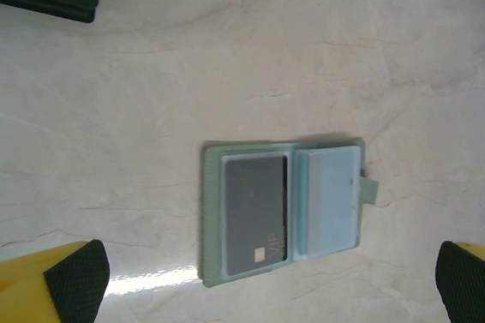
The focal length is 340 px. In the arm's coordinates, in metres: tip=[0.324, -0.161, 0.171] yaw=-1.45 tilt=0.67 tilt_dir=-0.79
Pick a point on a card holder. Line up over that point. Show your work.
Card holder: pixel (287, 209)
Where the gripper would land: (147, 175)
Error right in the picture ~ 0.106 m
Error up in the picture ~ -0.037 m
Picture right, in the arm's axes = (cos(yaw), sin(yaw)) = (cos(-1.45), sin(-1.45)) = (0.121, -0.993)
Picture up, in the arm's axes = (-sin(yaw), cos(yaw)) = (0.993, 0.121)
Move = error right * picture right + error up * picture up = 0.106 * (0.121, -0.993) + (-0.037) * (0.993, 0.121) = (-0.024, -0.110) m
New position = tip + move = (0.324, -0.161) + (-0.024, -0.110) = (0.300, -0.271) m
Distance to move = sqrt((-0.024)**2 + (-0.110)**2) = 0.113 m
Lined up before moving (within 0.02 m)? 0.113 >= 0.02, so no
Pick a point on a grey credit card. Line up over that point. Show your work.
Grey credit card: pixel (255, 213)
Where the gripper would land: (147, 175)
Error right in the picture ~ 0.077 m
Error up in the picture ~ -0.037 m
Picture right, in the arm's axes = (cos(yaw), sin(yaw)) = (cos(-1.45), sin(-1.45)) = (0.121, -0.993)
Picture up, in the arm's axes = (-sin(yaw), cos(yaw)) = (0.993, 0.121)
Move = error right * picture right + error up * picture up = 0.077 * (0.121, -0.993) + (-0.037) * (0.993, 0.121) = (-0.027, -0.081) m
New position = tip + move = (0.324, -0.161) + (-0.027, -0.081) = (0.297, -0.242) m
Distance to move = sqrt((-0.027)**2 + (-0.081)**2) = 0.085 m
Lined up before moving (within 0.02 m)? 0.085 >= 0.02, so no
